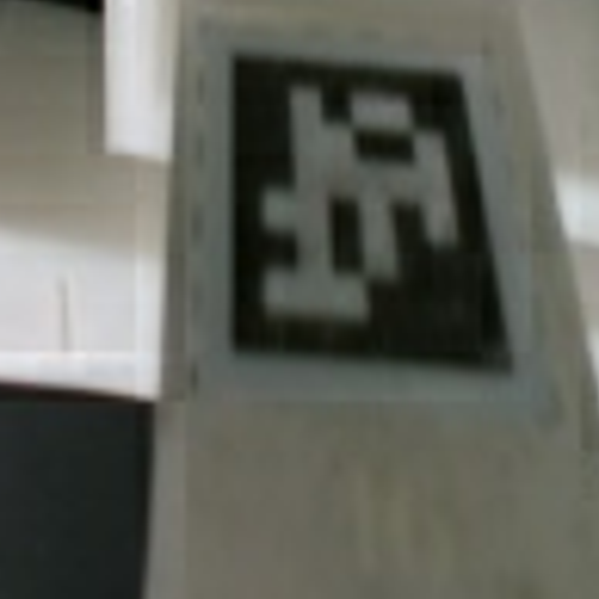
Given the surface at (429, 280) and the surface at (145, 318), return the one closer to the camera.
the surface at (429, 280)
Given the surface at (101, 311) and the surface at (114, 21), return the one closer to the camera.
the surface at (114, 21)
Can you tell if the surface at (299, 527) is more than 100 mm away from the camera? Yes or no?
no
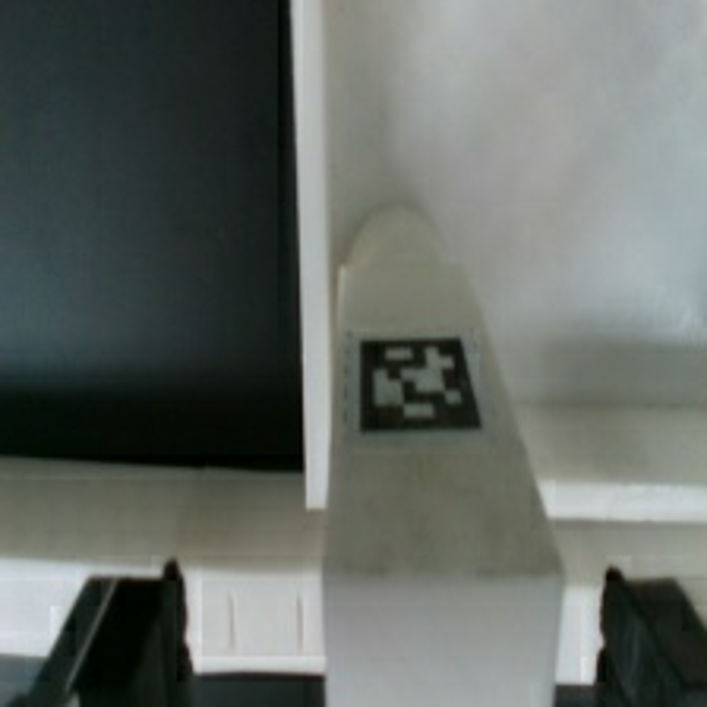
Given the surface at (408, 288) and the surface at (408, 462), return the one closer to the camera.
the surface at (408, 462)
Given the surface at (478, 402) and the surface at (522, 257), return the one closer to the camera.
the surface at (478, 402)
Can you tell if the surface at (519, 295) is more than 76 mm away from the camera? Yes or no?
yes
